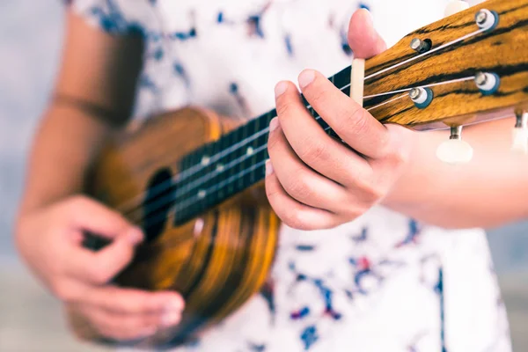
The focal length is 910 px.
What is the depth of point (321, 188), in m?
0.608
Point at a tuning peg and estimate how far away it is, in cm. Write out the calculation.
Location: (455, 149)
Edge pixels: (452, 164), (458, 126)
Size in the image = √((458 - 452)² + (164 - 126)²) = 38 px
Real size ≈ 2.3 cm
Depth = focal length · real size / size in the image = 910 · 2.3 / 38 = 55.1 cm
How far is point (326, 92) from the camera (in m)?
0.582
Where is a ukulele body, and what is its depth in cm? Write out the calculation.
Location: (197, 243)
Edge pixels: (144, 123), (227, 315)
Size in the image = √((227 - 144)² + (315 - 123)²) = 209 px
Real size ≈ 18.6 cm
Depth = focal length · real size / size in the image = 910 · 18.6 / 209 = 81.0 cm
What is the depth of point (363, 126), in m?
0.577
